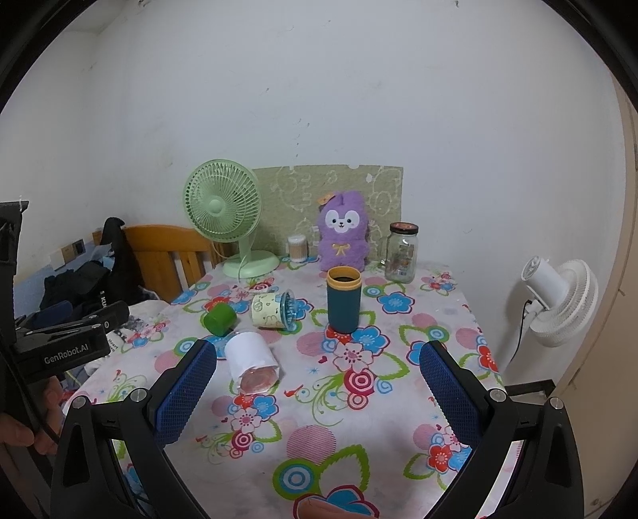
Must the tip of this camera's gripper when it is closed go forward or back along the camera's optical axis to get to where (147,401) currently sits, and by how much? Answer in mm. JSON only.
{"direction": "back", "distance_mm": 68}

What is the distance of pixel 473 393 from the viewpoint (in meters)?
0.067

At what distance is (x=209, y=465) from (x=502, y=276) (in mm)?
908

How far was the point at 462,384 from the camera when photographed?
7.3cm

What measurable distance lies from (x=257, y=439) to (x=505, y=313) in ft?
2.939

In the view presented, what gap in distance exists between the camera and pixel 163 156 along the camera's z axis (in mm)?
729

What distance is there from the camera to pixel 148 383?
0.310 m

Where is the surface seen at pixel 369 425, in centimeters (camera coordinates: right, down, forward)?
(6.6, 19.3, 26.2)

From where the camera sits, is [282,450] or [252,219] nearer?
[282,450]

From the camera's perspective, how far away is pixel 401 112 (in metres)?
0.546

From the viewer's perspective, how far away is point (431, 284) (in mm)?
582

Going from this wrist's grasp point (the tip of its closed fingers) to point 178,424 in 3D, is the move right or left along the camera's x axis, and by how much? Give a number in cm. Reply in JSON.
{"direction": "left", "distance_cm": 5.3}

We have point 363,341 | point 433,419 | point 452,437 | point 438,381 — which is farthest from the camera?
point 363,341

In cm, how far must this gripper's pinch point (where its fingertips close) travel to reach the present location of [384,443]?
21.3

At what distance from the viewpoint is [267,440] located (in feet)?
0.810

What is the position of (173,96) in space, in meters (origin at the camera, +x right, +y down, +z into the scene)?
(-0.537, -0.656, 0.618)

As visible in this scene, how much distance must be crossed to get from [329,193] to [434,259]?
0.377 meters

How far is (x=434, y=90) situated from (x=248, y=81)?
560 mm

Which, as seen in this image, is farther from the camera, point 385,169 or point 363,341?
point 385,169

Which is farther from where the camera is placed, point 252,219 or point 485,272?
point 485,272

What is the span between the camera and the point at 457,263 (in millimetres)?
686

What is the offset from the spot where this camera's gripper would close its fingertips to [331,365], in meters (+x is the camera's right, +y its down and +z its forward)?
(0.021, 0.108, 0.238)

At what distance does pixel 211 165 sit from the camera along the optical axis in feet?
1.675

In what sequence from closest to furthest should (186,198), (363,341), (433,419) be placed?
(433,419)
(363,341)
(186,198)

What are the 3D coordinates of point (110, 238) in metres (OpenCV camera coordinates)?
(-0.938, -0.155, 0.813)

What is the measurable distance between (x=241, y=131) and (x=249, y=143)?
0.052 meters

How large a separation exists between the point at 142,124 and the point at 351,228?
0.955 m
